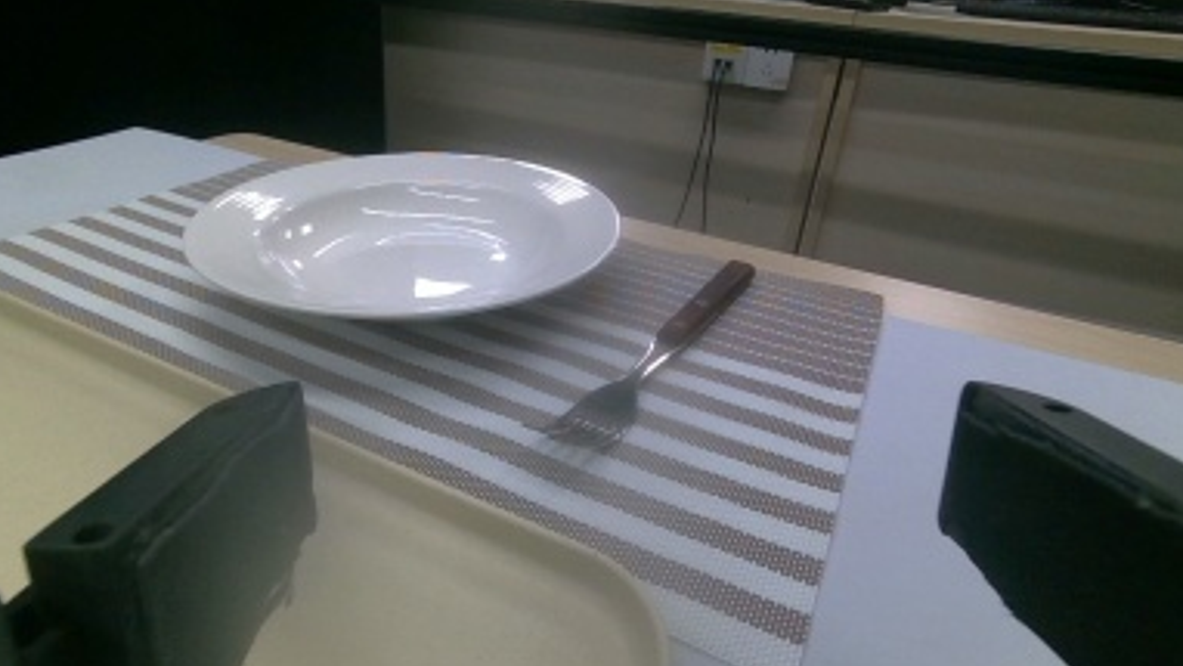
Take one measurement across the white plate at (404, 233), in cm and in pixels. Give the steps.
True size ≈ 20.1 cm
Edge pixels: (187, 247), (617, 226)
Size in pixels = √((617 − 187)² + (247 − 226)²) = 431 px
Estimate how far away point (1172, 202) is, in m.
1.14
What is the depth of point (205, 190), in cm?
45.7
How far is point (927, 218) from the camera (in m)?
1.32
